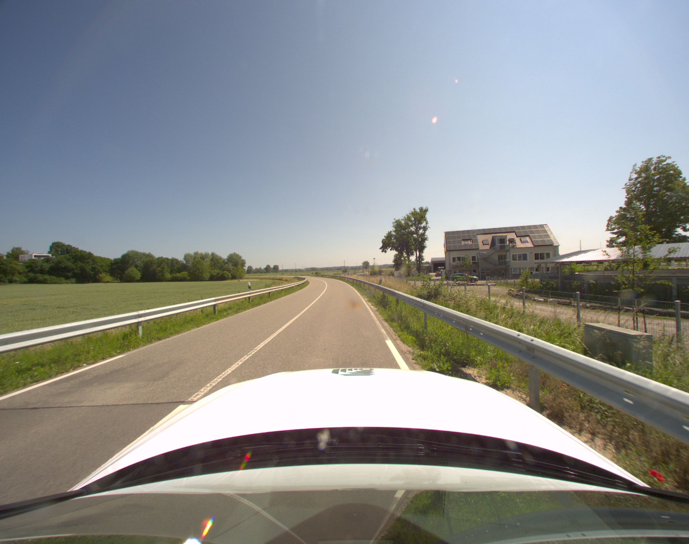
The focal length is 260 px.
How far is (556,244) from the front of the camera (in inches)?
1851

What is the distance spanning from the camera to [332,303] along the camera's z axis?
13.9 m

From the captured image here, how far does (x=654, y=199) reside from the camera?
29.4 metres

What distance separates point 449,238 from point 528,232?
14636 mm

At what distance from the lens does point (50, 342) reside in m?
4.86

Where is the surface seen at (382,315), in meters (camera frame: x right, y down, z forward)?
(1.20, 1.62, 9.39)

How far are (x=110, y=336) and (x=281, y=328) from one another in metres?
4.91

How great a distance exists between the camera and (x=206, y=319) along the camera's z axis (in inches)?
402

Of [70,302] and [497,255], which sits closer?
[70,302]

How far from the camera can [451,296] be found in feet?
39.2

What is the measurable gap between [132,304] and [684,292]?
4282 centimetres

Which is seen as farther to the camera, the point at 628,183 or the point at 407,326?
the point at 628,183

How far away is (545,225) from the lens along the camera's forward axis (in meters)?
51.7

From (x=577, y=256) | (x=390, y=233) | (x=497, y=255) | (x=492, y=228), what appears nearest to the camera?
(x=577, y=256)

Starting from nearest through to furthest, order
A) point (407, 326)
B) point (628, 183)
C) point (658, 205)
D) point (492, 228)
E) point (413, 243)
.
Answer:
1. point (407, 326)
2. point (628, 183)
3. point (658, 205)
4. point (492, 228)
5. point (413, 243)

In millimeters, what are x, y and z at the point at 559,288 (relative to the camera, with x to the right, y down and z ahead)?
(15545, 1296, 19048)

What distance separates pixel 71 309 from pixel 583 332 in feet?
124

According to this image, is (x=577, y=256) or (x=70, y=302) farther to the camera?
(x=70, y=302)

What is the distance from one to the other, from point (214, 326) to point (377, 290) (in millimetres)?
11908

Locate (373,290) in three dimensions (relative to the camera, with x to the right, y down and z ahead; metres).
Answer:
(1.86, 1.52, 19.51)

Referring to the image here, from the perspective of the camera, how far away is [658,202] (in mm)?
28952

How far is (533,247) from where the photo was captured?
4825 cm

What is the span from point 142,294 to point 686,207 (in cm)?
7150
